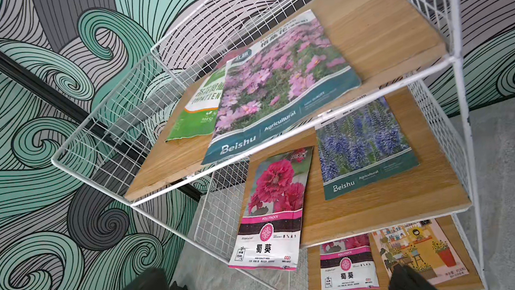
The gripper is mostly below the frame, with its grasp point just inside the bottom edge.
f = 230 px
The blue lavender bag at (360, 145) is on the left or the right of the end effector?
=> Right for the blue lavender bag at (360, 145).
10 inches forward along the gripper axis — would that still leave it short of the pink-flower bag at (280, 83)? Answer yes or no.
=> No.
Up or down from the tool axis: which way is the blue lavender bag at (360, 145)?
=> Shift down.
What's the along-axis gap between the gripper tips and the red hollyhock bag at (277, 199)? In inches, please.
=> Still 8.1 inches.
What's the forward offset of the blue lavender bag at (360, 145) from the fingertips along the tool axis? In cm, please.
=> 21.1 centimeters ahead.
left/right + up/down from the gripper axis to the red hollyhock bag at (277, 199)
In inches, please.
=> Go 0.2 inches right and 5.0 inches down.
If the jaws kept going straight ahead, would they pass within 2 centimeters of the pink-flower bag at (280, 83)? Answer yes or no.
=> No.
